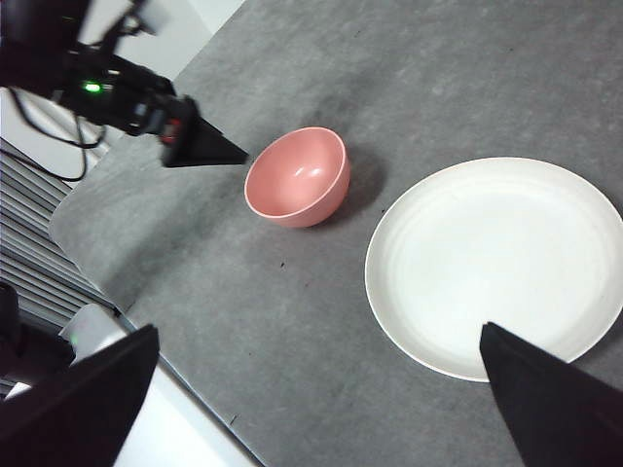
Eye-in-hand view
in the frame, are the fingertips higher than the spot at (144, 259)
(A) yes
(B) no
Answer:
B
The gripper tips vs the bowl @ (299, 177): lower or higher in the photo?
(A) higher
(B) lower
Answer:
B
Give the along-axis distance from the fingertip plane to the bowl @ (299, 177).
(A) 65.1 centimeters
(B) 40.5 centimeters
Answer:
B
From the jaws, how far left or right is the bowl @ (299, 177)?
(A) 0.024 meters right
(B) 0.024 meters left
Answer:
B
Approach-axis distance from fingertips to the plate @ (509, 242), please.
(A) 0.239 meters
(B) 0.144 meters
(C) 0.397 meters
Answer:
A
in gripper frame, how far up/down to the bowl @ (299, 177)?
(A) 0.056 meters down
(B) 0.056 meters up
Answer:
A
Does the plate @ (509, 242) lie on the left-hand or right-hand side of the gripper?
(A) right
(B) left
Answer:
A
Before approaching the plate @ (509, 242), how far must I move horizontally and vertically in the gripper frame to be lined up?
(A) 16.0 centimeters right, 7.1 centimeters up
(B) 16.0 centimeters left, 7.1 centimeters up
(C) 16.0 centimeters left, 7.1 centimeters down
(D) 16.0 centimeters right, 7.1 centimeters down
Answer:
D
